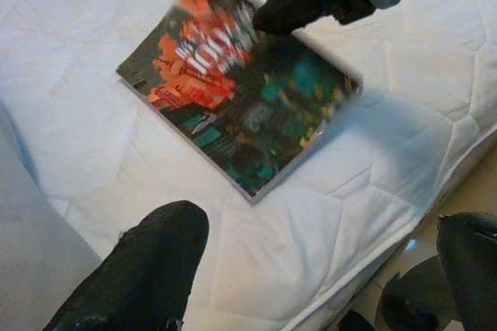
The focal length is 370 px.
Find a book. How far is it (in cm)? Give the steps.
Pixel: (239, 112)
Endpoints: (188, 139), (276, 36)
Span in the image = sqrt((276 - 188)^2 + (139 - 36)^2) = 135 px
Actual span: about 13.0 cm
Depth = focal length * actual span / span in the image = 370 * 13.0 / 135 = 35.6 cm
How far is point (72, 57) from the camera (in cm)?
39.5
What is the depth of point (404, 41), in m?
0.47
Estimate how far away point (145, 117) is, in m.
0.36
